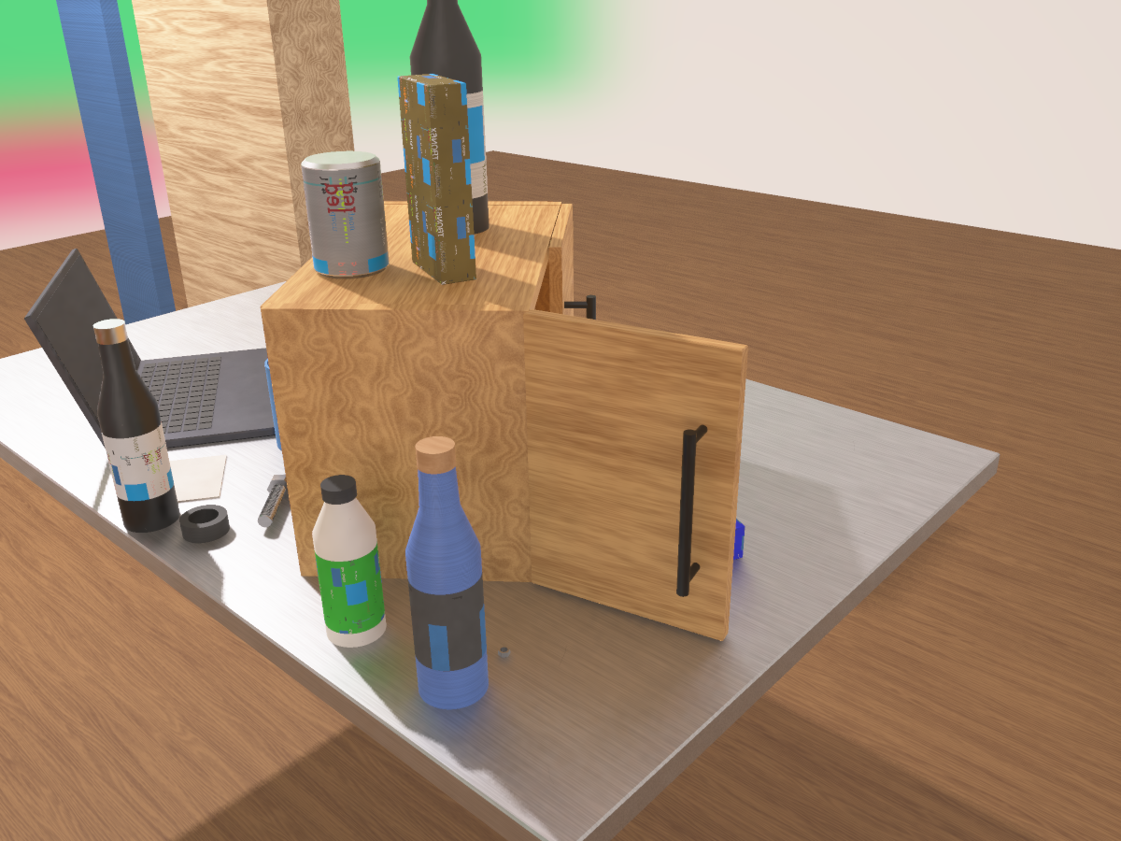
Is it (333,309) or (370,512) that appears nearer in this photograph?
(333,309)

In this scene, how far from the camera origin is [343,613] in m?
0.887

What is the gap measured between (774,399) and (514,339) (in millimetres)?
607

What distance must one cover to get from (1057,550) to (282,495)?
1.930 metres

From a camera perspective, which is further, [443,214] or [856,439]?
[856,439]

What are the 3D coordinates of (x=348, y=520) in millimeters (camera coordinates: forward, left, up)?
(859, 183, -87)

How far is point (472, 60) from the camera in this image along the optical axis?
1.039 metres

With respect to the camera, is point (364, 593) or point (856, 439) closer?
point (364, 593)

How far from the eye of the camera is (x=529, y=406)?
90.2cm

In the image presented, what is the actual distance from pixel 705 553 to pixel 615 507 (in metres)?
0.091

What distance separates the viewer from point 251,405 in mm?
1364

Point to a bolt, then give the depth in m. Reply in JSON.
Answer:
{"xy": [273, 500], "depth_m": 1.109}

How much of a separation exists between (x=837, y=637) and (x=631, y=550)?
1.301 m

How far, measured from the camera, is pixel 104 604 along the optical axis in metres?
2.205

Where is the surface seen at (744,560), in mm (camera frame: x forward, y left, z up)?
(1022, -189, -144)

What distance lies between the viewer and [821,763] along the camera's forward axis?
1742mm

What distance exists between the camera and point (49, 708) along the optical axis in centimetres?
190.0

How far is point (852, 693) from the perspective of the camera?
1.904 m
